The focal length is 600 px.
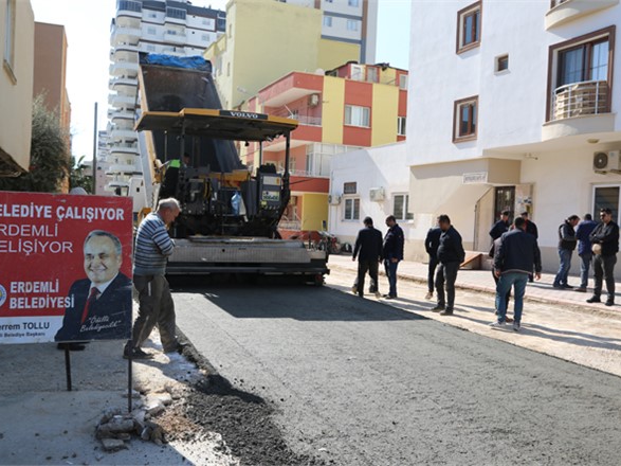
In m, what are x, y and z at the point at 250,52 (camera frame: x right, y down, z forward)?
(-4.73, -14.13, 46.67)

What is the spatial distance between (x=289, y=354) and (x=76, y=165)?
3852 centimetres

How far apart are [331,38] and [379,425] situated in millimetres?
78051

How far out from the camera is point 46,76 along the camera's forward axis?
42.9m

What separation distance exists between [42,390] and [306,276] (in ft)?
27.1

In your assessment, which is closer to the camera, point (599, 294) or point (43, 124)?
point (599, 294)

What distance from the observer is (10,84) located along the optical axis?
10.9 metres

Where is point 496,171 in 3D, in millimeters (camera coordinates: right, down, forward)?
(6217, -2067, 20063)

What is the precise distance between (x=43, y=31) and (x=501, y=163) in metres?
36.8

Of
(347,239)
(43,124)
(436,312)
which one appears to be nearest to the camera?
(436,312)

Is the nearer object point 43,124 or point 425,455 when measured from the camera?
point 425,455

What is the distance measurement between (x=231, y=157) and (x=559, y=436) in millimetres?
11095

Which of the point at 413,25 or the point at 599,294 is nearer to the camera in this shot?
the point at 599,294

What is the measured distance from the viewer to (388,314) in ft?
33.0

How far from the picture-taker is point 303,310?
9.92 m

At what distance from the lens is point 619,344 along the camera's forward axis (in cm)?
856

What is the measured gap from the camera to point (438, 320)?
9.78 meters

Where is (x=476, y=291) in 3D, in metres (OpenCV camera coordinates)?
(4.06, 1.44, 14.68)

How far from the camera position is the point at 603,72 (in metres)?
16.2

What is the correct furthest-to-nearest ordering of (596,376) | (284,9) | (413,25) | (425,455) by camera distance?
(284,9), (413,25), (596,376), (425,455)

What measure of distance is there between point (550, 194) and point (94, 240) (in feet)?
55.3

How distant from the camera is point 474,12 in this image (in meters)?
21.3

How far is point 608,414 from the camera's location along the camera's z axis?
525 cm
